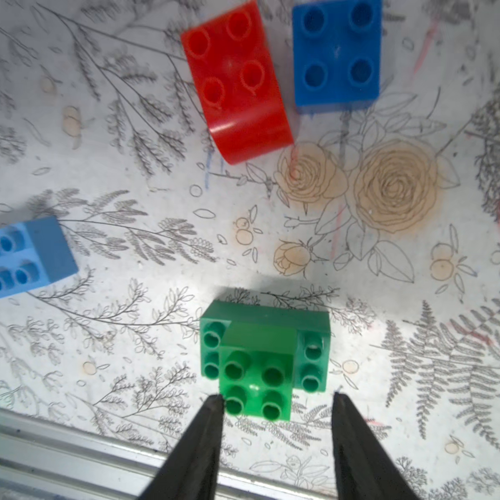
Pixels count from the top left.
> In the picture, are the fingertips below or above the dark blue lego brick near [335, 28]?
below
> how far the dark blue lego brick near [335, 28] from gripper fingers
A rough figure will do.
approx. 13cm
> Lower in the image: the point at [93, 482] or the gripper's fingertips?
the point at [93, 482]
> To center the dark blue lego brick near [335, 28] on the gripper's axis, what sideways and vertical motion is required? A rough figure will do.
right 2cm; up 11cm
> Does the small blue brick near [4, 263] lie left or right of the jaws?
left
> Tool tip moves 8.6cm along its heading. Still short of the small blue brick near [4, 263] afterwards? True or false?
false
